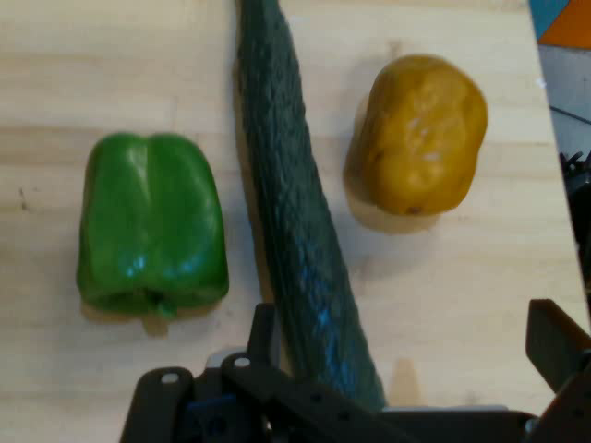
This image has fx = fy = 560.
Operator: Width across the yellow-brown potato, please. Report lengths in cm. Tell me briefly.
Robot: Probably around 6.2 centimetres.
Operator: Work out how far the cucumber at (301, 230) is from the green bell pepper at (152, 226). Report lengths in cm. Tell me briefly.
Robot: Best guess: 6.8 centimetres.
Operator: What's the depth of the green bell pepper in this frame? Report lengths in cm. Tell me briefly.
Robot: The green bell pepper sits about 23.6 centimetres away.
